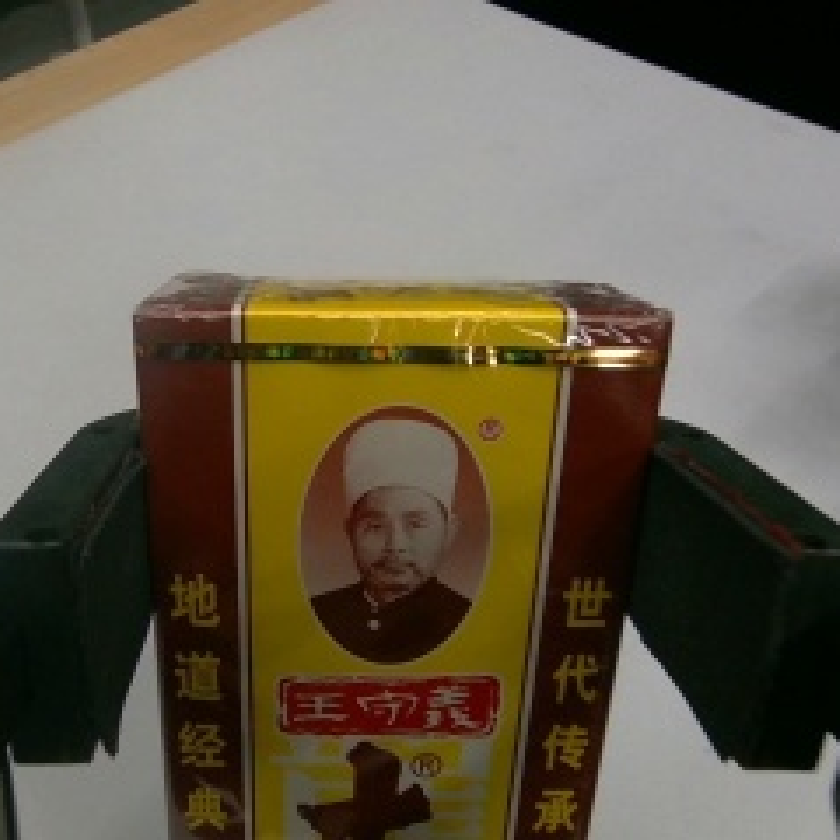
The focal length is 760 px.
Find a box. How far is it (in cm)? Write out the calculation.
Location: (400, 428)
Opposite edges: (155, 554), (628, 567)
Apparent size = sqrt((628 - 155)^2 + (567 - 554)^2) = 473 px
Real size: about 5.4 cm
Distance = focal length * real size / apparent size = 760 * 5.4 / 473 = 8.7 cm
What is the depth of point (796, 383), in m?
0.264
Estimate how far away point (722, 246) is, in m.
0.309
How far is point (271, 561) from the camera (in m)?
0.086
